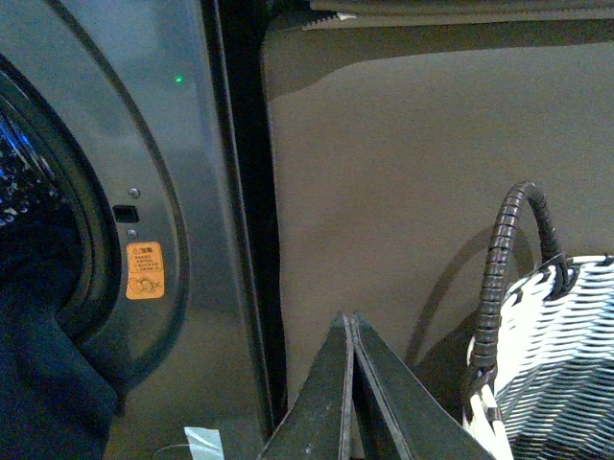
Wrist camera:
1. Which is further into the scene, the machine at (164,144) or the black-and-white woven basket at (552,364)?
the black-and-white woven basket
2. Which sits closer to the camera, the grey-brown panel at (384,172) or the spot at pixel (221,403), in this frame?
the grey-brown panel at (384,172)
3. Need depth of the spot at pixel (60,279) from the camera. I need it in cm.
36.4 cm
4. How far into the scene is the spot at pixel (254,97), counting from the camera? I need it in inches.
11.3 in
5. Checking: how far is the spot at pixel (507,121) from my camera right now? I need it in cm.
26.5 cm
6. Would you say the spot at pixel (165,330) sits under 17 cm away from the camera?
no
